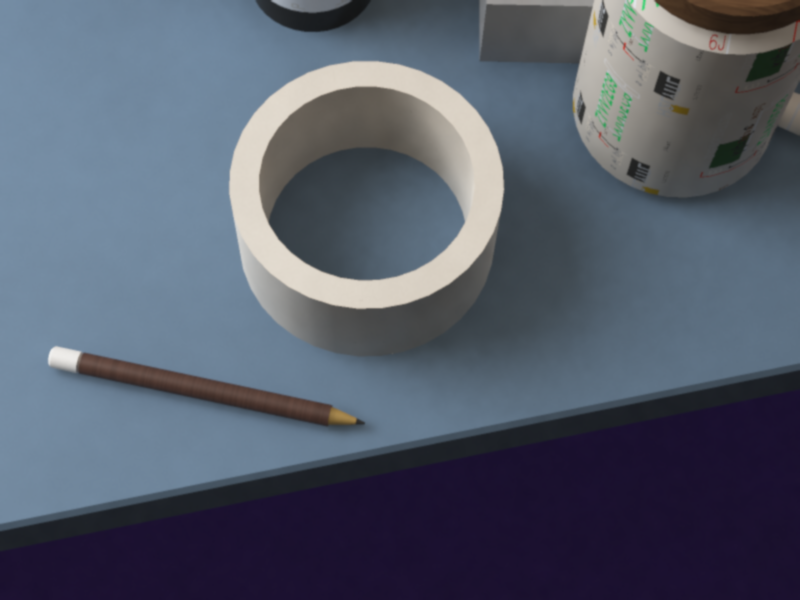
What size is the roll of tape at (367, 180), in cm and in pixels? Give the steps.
Real size ~ 10.7 cm
Edge pixels: (367, 61), (367, 355)
Apparent size = 355 - 61 = 294 px
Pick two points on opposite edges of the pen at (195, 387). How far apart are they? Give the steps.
Real size ~ 11.7 cm
Edge pixels: (49, 356), (364, 423)
Apparent size = sqrt((364 - 49)**2 + (423 - 356)**2) = 322 px
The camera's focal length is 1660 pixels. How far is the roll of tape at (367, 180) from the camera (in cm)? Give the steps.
Distance from the camera = focal length * real size / apparent size = 1660 * 10.7 / 294 = 60.4 cm
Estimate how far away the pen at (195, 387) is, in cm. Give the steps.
Distance from the camera = focal length * real size / apparent size = 1660 * 11.7 / 322 = 60.3 cm
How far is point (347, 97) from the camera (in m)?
0.606
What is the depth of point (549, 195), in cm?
63.8
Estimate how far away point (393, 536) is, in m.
1.288
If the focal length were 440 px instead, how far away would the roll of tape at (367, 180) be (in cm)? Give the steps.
Distance from the camera = focal length * real size / apparent size = 440 * 10.7 / 294 = 16.0 cm
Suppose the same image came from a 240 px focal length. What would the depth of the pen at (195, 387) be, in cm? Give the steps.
Distance from the camera = focal length * real size / apparent size = 240 * 11.7 / 322 = 8.7 cm
